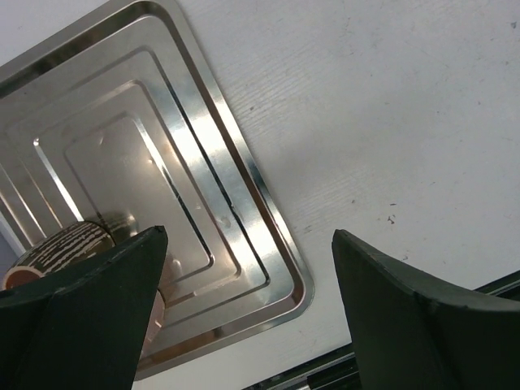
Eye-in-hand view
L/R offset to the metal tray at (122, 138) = left 131 millimetres
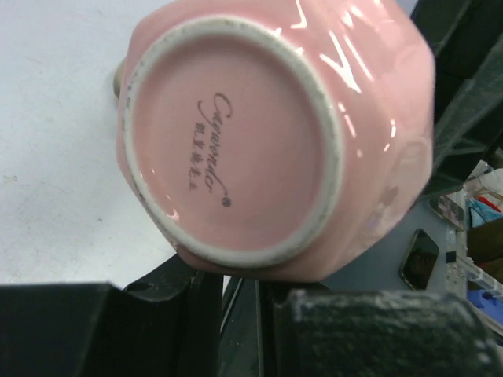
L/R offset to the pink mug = right 11 millimetres
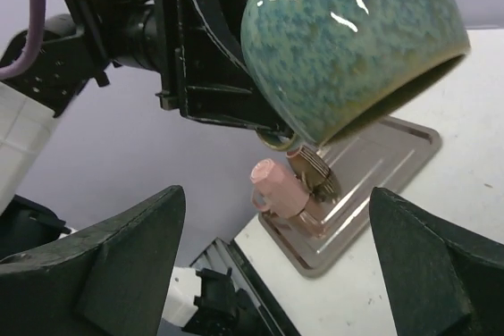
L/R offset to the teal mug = right 28 millimetres
